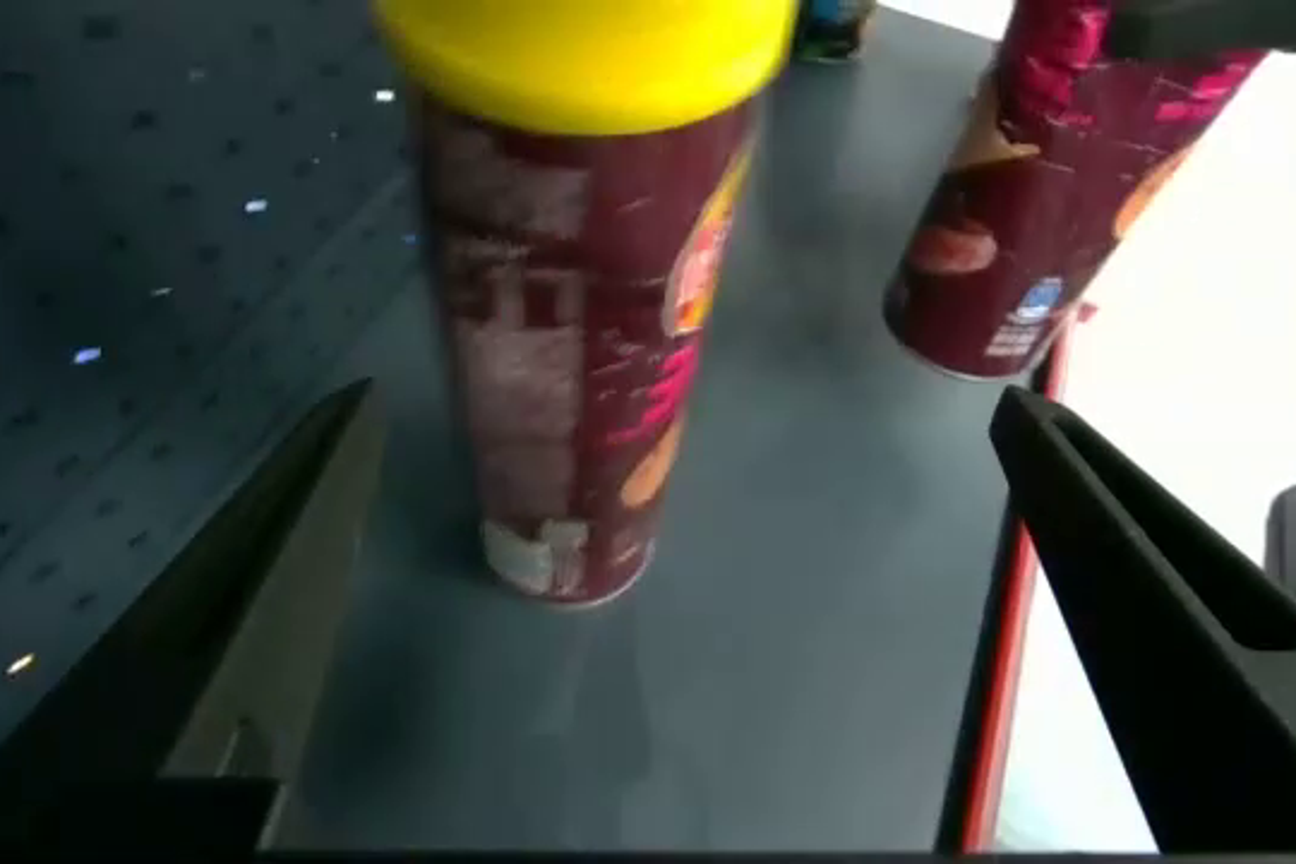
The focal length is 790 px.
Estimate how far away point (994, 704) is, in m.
0.270
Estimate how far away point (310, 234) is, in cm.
28.8
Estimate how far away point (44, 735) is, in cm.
6.7
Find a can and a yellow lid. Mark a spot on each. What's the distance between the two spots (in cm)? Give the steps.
Can: at (1086, 123), depth ≈ 21.8 cm
Yellow lid: at (574, 68), depth ≈ 10.7 cm
Difference in the image plane ≈ 13.9 cm
Depth difference = 21.8 - 10.7 = 11.1 cm
Straight-line distance = √(difference in the image plane² + depth difference²) = √(13.9² + 11.1²) = 17.8 cm
